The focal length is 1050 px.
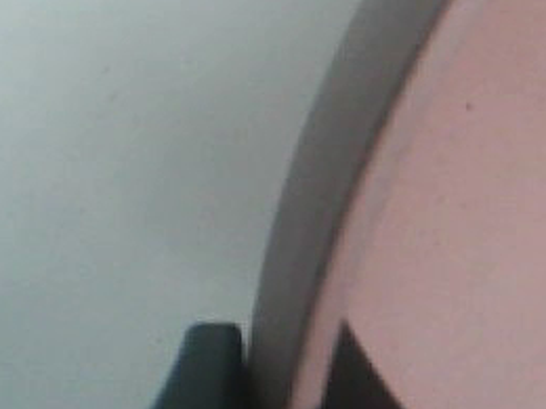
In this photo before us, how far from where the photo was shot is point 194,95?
0.220m

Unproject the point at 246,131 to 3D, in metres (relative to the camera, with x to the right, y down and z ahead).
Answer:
(-0.006, -0.016, 0.230)

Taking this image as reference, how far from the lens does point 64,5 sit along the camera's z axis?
197 mm

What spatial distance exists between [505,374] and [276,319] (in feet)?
0.146

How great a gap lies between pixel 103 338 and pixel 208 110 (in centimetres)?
5.4

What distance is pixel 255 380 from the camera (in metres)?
0.103

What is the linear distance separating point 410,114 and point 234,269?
0.153m

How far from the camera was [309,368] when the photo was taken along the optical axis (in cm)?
9.6

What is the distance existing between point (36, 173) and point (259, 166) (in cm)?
5.1

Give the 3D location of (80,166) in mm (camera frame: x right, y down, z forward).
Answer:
(-39, -8, 212)

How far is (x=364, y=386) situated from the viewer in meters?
0.100

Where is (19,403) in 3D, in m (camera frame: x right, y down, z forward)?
(-0.053, 0.042, 0.224)

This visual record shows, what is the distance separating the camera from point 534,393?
0.136 metres

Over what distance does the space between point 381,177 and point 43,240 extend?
5.35 inches

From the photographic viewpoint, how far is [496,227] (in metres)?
0.129

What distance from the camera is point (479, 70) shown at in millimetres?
117

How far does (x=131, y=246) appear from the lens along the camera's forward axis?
0.225 metres
